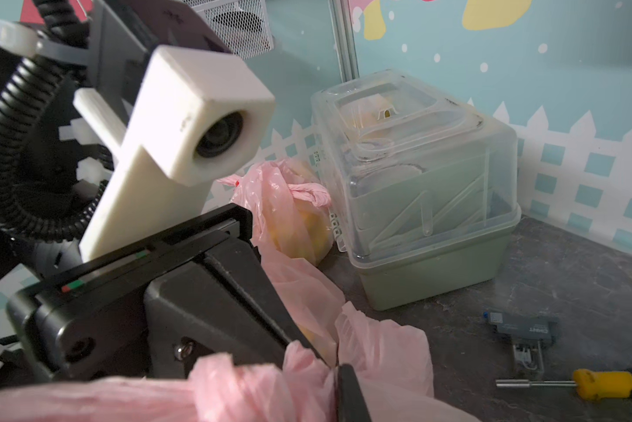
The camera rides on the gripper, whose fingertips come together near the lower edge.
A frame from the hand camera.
[request] How much do I need to move up or down, in my own frame, to center the gripper on the knot located at (265, 390) in cm? Return JSON. Count up as positive.
[reply] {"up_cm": 2.8}
[request] Relative to my fingertips, how far to the side is the knot located at (265, 390) in cm? Return JSON. Use signs: + is right.
[reply] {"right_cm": -1.3}
